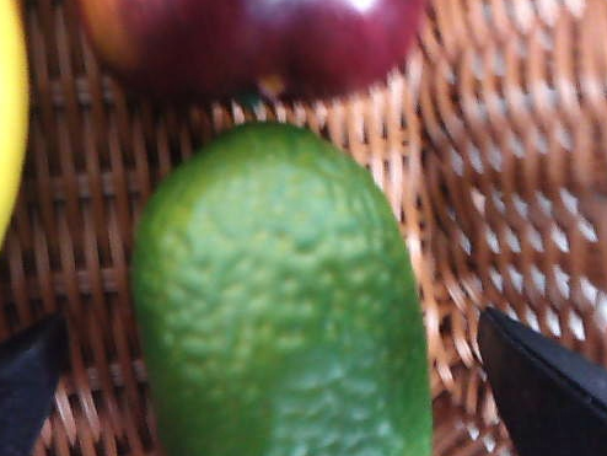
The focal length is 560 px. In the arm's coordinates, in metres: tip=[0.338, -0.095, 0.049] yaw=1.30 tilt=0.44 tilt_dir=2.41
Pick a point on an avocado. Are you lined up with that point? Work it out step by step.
Avocado: at (285, 315)
Spot straight below the gripper: (279, 326)
Error right in the image ≈ -0.006 m
Error up in the image ≈ 0.009 m
Image right, in the arm's axes = (cos(yaw), sin(yaw)) = (cos(1.30), sin(1.30)) = (0.267, 0.964)
Image up, in the arm's axes = (-sin(yaw), cos(yaw)) = (-0.964, 0.267)
Move = error right × image right + error up × image up = -0.006 × (0.267, 0.964) + 0.009 × (-0.964, 0.267) = (-0.010, -0.003) m
Target = tip + move = (0.338, -0.095) + (-0.010, -0.003) = (0.328, -0.098) m
Distance to move = √((-0.010)² + (-0.003)²) = 0.010 m
Lined up (within 0.02 m)? 0.010 < 0.02, so yes
